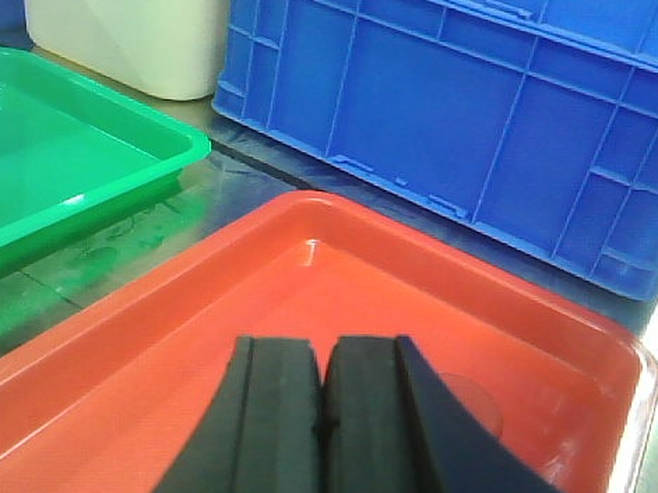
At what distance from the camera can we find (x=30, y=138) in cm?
54.1

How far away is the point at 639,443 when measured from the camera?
34.5 cm

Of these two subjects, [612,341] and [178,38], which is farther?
[178,38]

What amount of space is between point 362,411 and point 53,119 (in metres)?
0.549

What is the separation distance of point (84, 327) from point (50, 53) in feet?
1.473

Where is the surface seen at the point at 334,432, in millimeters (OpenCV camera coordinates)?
(1, 24, 92)

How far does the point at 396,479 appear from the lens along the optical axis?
84mm

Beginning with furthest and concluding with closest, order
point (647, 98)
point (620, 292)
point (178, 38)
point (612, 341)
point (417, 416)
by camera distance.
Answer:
point (178, 38), point (620, 292), point (647, 98), point (612, 341), point (417, 416)

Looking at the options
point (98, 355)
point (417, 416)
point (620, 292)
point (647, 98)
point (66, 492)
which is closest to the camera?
point (417, 416)

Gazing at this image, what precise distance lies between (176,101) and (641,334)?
447 millimetres

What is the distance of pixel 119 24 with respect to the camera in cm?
62.0

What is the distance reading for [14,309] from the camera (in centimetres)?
38.5

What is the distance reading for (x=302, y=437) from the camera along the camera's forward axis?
8.9 cm

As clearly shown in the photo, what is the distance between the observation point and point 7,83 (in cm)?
60.5

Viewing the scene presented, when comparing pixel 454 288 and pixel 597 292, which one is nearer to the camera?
pixel 454 288

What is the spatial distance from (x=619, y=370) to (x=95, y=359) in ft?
0.941

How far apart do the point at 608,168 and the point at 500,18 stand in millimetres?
125

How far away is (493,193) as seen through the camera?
0.521m

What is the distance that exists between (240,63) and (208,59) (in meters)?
0.051

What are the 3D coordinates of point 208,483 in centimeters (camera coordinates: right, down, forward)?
(-1.3, 2.7, 7.9)

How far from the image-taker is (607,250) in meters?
0.490

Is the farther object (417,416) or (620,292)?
(620,292)

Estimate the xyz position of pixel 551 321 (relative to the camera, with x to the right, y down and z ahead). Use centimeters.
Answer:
(13.5, 4.6, 42.3)
